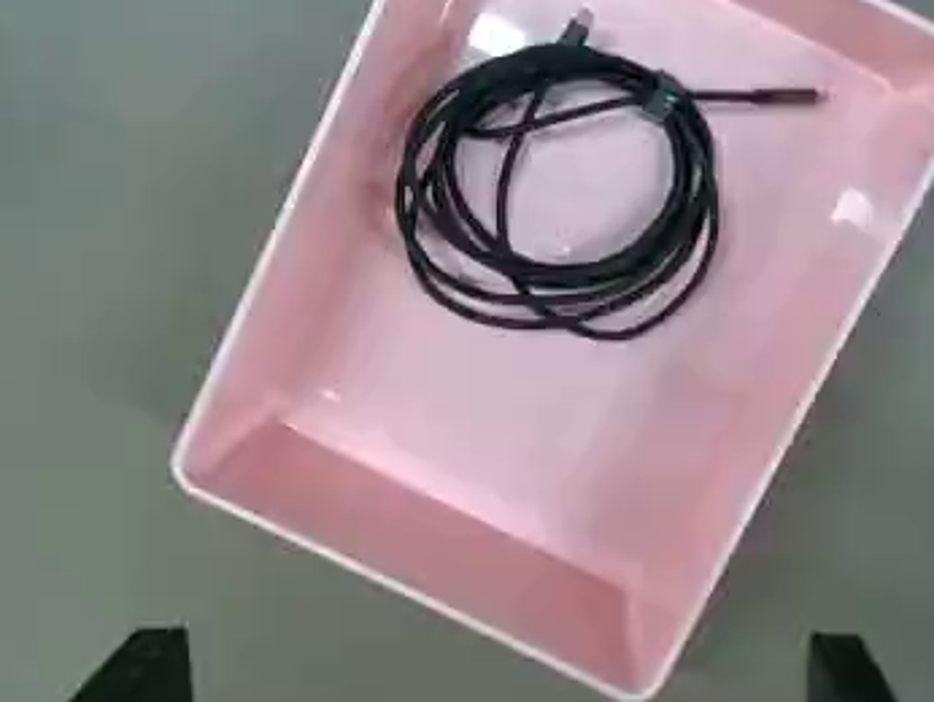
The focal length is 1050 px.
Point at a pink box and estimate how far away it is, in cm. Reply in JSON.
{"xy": [560, 490], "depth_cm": 56.6}
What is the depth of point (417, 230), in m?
0.55
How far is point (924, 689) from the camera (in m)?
0.57
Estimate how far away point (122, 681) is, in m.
0.12
